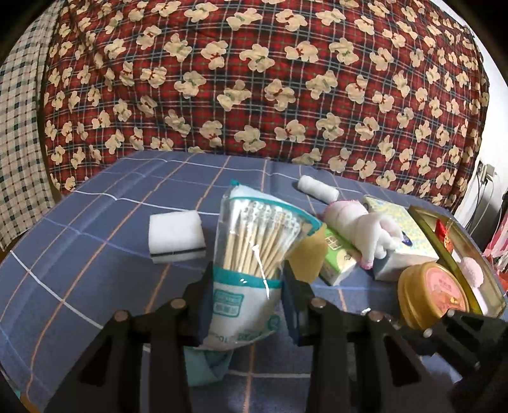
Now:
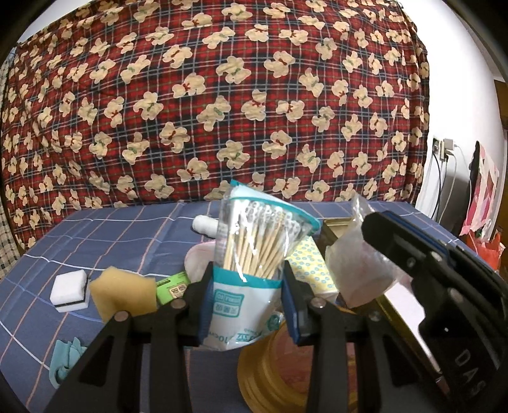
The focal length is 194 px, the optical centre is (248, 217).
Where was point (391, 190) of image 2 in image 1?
[439, 195]
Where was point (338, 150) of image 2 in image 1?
[409, 147]
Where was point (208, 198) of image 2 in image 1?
[296, 161]
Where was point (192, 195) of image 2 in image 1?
[281, 155]
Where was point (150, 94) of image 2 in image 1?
[260, 47]
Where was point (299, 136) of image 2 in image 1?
[385, 126]
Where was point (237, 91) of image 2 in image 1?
[345, 71]
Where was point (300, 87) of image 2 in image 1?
[393, 84]
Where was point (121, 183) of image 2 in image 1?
[206, 128]
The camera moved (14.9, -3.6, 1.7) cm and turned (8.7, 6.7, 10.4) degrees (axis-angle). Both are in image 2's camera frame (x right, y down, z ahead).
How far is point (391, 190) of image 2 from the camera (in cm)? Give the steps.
In image 1: (439, 195)
Lens distortion: too large to triangulate
Depth ≈ 55.8 cm
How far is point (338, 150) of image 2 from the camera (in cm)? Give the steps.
In image 1: (409, 147)
Lens distortion: too large to triangulate
Depth ≈ 48.4 cm
